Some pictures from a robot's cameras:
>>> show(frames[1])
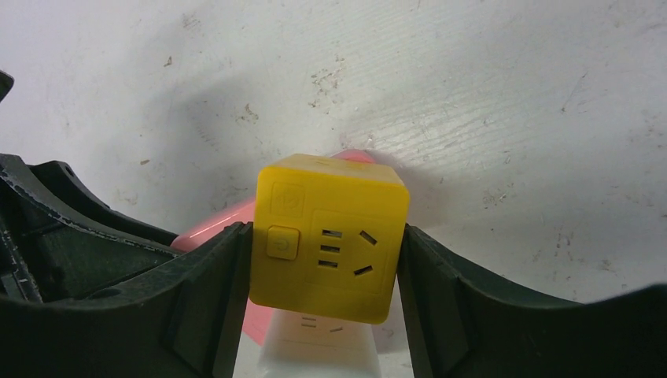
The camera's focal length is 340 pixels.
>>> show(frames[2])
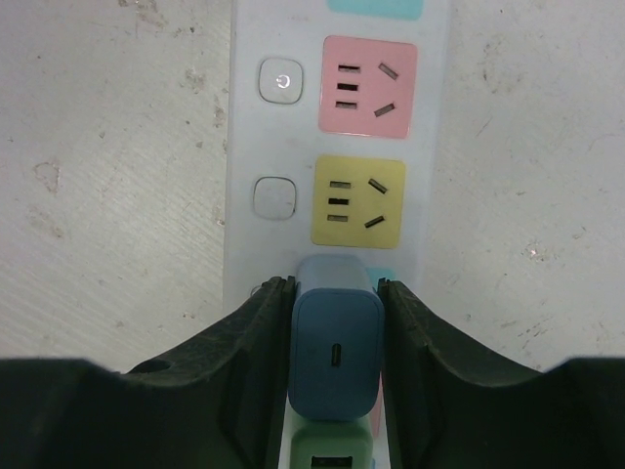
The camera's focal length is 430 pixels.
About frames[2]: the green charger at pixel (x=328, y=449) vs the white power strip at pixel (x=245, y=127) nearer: The green charger.
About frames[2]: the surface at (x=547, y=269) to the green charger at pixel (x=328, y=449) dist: 139 millimeters.
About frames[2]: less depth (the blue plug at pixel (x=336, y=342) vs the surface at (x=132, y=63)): The blue plug at pixel (x=336, y=342).
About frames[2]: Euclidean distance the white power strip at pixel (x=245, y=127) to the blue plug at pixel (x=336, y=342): 84 millimeters.
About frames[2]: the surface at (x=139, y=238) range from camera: 192 millimeters.
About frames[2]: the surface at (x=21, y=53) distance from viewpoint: 177 millimeters.
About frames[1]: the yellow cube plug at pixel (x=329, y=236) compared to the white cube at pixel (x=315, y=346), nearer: The yellow cube plug.
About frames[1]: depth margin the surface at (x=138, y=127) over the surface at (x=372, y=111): 94 millimeters.
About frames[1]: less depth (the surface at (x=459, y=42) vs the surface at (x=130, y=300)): The surface at (x=130, y=300).
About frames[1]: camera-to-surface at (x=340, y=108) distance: 226 millimeters.
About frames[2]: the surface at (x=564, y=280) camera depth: 201 millimeters.
